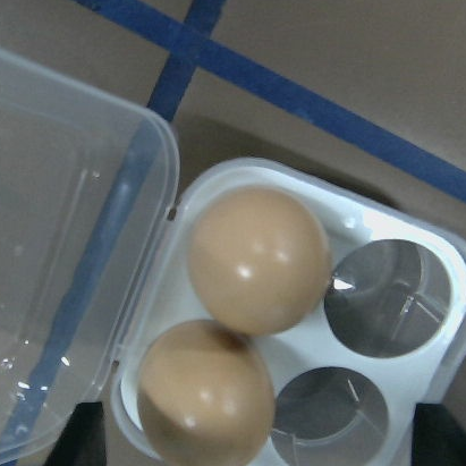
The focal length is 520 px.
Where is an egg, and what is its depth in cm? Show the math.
Pixel: (208, 398)
Opposite edges: (141, 361), (266, 440)
Span in the image = √((266 - 141)² + (440 - 361)²) = 148 px
Real span ≈ 4.4 cm
Distance = focal length × real span / span in the image = 520 × 4.4 / 148 = 15.5 cm
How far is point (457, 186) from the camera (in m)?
0.192
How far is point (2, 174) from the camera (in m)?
0.184
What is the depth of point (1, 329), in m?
0.196
